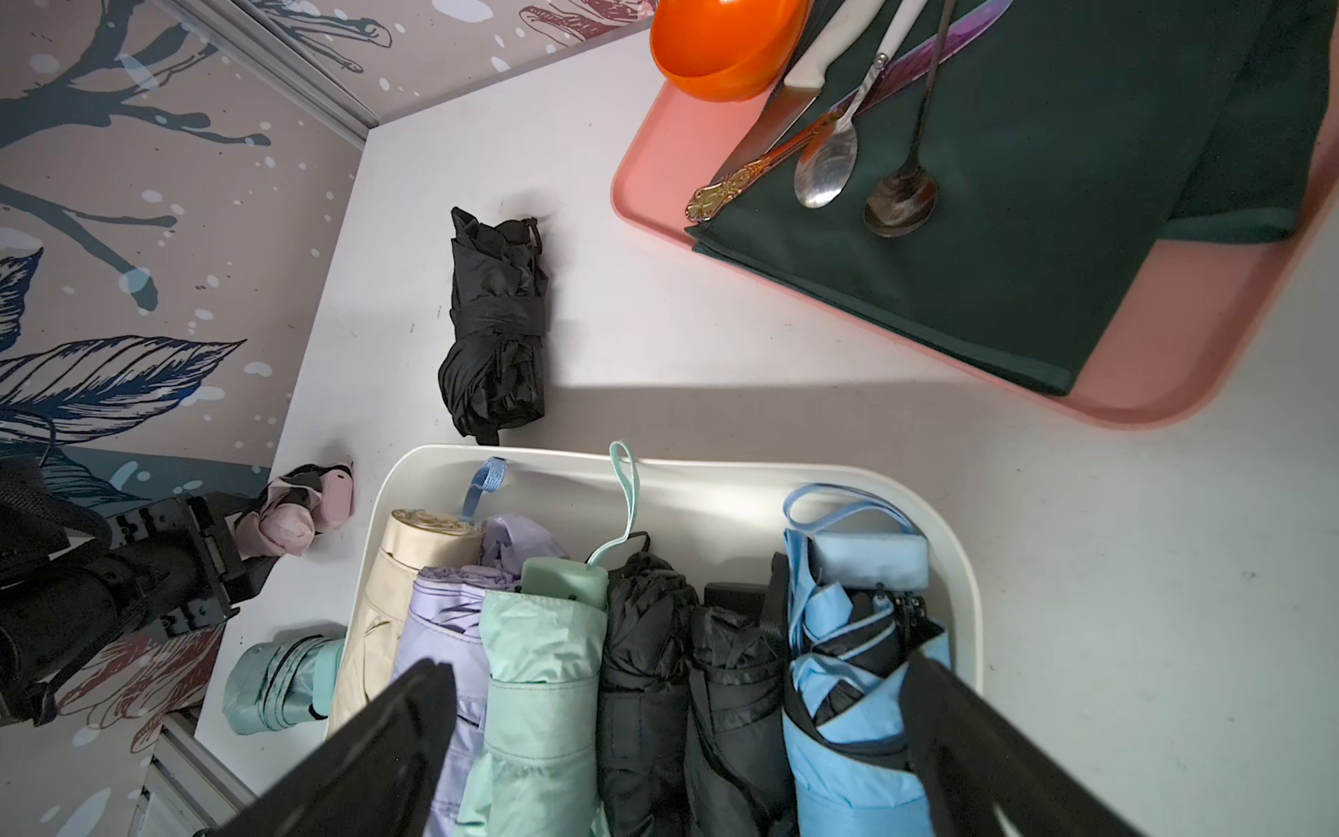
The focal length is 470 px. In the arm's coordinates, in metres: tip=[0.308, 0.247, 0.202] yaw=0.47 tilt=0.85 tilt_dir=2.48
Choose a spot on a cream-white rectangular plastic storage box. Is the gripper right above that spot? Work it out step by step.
Cream-white rectangular plastic storage box: at (725, 471)
Going straight down, the gripper lands at: (805, 617)
Offset right in the picture ≈ -0.033 m
Offset up in the picture ≈ 0.064 m
Picture right, in the arm's axes = (cos(yaw), sin(yaw)) = (cos(0.47), sin(0.47)) = (0.892, 0.453)
Picture up, in the arm's axes = (-sin(yaw), cos(yaw)) = (-0.453, 0.892)
Move = offset right × picture right + offset up × picture up = -0.033 × (0.892, 0.453) + 0.064 × (-0.453, 0.892) = (-0.058, 0.042) m
New position = tip + move = (0.308, 0.247) + (-0.058, 0.042) = (0.250, 0.289) m
Length of the move = √((-0.058)² + 0.042²) = 0.072 m
Lined up (within 0.02 m)? 0.072 ≥ 0.02, so no
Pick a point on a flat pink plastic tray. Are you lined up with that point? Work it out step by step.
Flat pink plastic tray: at (1158, 406)
Going straight down, the gripper lands at: (805, 617)
Offset right in the picture ≈ 0.156 m
Offset up in the picture ≈ 0.089 m
Picture right, in the arm's axes = (cos(yaw), sin(yaw)) = (cos(0.47), sin(0.47)) = (0.892, 0.453)
Picture up, in the arm's axes = (-sin(yaw), cos(yaw)) = (-0.453, 0.892)
Move = offset right × picture right + offset up × picture up = 0.156 × (0.892, 0.453) + 0.089 × (-0.453, 0.892) = (0.099, 0.150) m
New position = tip + move = (0.308, 0.247) + (0.099, 0.150) = (0.407, 0.397) m
Length of the move = √(0.099² + 0.150²) = 0.180 m
Lined up (within 0.02 m)? 0.180 ≥ 0.02, so no
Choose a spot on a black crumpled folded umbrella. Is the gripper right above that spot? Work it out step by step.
Black crumpled folded umbrella: at (496, 340)
Going straight down, the gripper lands at: (805, 617)
Offset right in the picture ≈ -0.218 m
Offset up in the picture ≈ 0.172 m
Picture right, in the arm's axes = (cos(yaw), sin(yaw)) = (cos(0.47), sin(0.47)) = (0.892, 0.453)
Picture up, in the arm's axes = (-sin(yaw), cos(yaw)) = (-0.453, 0.892)
Move = offset right × picture right + offset up × picture up = -0.218 × (0.892, 0.453) + 0.172 × (-0.453, 0.892) = (-0.272, 0.055) m
New position = tip + move = (0.308, 0.247) + (-0.272, 0.055) = (0.036, 0.302) m
Length of the move = √((-0.272)² + 0.055²) = 0.278 m
Lined up (within 0.02 m)? 0.278 ≥ 0.02, so no
